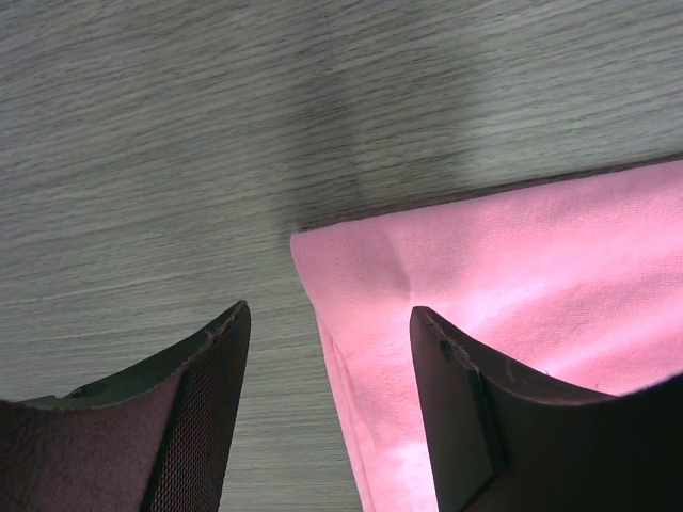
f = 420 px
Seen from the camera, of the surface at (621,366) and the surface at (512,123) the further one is the surface at (621,366).
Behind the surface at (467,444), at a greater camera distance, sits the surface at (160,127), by 6.9 centimetres.
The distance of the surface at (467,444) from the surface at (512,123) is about 10.3 centimetres.
